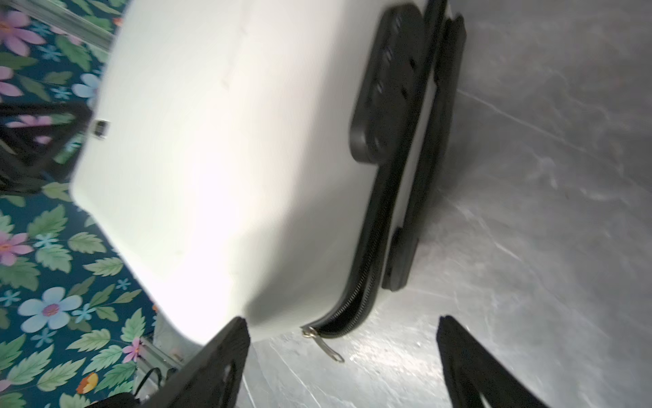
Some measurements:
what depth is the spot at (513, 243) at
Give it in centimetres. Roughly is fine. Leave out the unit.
20
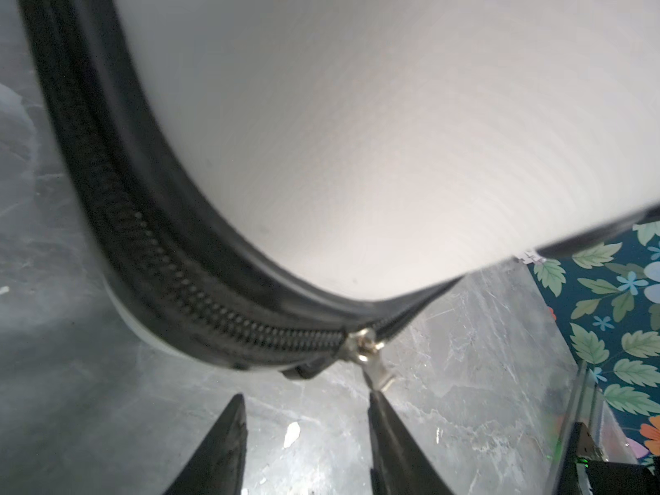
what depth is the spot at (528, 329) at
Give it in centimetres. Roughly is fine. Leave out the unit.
47
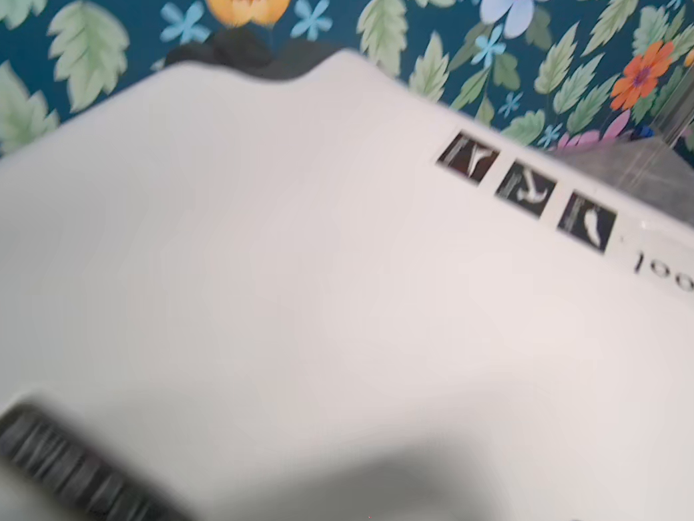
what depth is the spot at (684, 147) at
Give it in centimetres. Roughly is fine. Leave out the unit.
62
